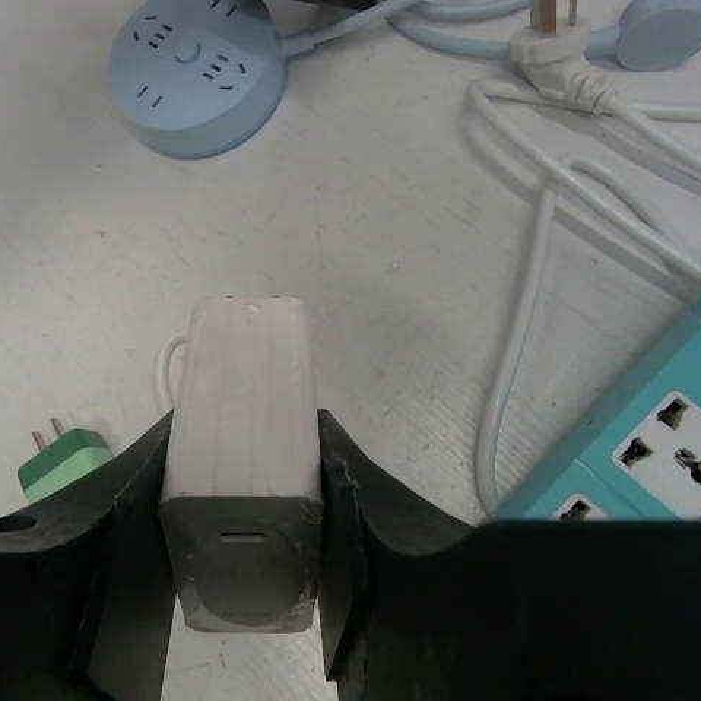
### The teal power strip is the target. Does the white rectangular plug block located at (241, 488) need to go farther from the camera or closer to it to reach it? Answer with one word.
farther

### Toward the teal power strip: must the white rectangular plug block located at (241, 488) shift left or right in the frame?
right

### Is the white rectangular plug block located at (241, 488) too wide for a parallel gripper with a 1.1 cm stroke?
yes

